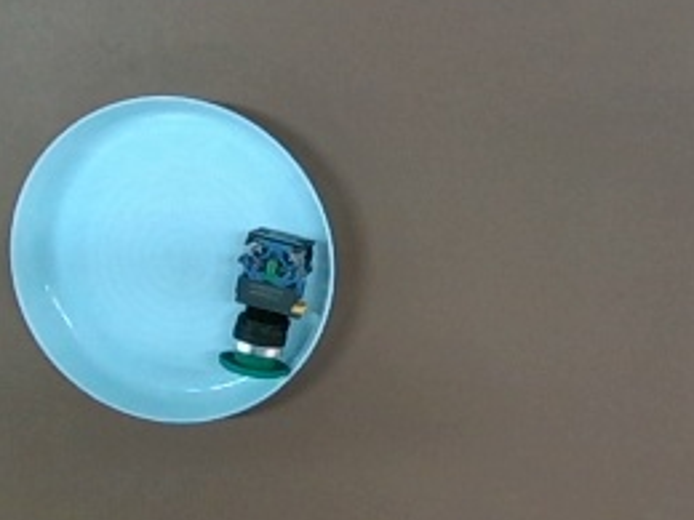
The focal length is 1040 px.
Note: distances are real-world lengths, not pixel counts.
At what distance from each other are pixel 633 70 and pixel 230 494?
13.26 inches

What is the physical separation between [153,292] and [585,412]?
0.255 meters

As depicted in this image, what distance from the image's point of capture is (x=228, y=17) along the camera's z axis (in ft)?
1.892

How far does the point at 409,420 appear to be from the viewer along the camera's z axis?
596mm

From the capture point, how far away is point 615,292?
0.561 metres

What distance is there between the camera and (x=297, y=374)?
0.604m

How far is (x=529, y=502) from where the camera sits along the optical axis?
1.937 feet

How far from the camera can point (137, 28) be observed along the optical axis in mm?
588

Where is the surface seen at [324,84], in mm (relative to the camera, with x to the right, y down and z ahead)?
(-11, -97, 572)

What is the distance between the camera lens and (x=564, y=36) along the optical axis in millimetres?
543

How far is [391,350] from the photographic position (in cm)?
59.1

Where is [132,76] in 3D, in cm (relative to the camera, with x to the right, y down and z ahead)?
(-11.8, -10.3, 59.3)

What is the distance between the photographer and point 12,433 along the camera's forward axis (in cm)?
64.5

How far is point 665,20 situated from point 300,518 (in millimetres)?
352

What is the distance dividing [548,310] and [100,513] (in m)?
0.295

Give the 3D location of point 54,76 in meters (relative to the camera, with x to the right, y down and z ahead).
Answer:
(-0.163, -0.104, 0.602)

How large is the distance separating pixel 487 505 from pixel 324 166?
215 mm

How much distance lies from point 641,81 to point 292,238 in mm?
208
